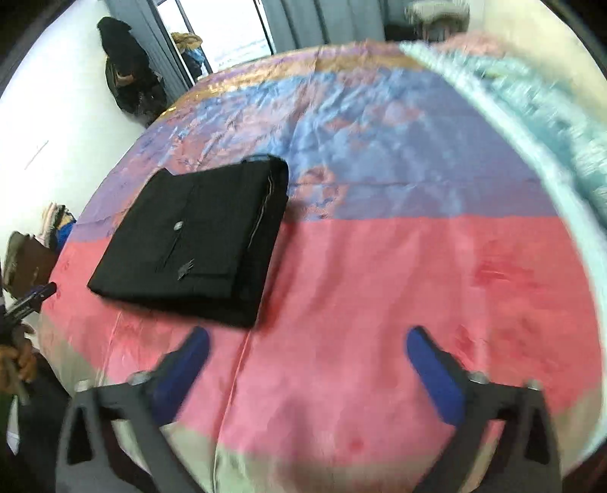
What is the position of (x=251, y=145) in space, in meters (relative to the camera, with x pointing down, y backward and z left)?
(-0.229, -0.422, 0.111)

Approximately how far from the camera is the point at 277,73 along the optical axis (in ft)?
2.40

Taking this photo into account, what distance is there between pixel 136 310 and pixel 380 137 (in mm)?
491

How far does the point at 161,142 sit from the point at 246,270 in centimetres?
71.1

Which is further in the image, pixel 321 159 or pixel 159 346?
pixel 321 159

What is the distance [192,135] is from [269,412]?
2.246 ft

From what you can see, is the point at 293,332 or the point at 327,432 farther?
the point at 293,332

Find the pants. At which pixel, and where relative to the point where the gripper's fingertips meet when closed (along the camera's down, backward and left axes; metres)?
[197, 242], offset (-0.053, -0.090, 0.112)

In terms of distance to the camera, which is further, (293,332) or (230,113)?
(230,113)

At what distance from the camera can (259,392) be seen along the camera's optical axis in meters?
0.19

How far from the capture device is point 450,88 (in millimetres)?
445

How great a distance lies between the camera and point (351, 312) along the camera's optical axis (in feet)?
0.70

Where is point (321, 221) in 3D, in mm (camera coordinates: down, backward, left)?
(-47, -283, -18)

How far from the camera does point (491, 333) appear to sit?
164 mm

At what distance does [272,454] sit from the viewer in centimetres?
15.0

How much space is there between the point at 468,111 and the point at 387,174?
37.0 cm

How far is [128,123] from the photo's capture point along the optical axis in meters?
1.73

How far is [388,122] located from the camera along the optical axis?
1.306 feet
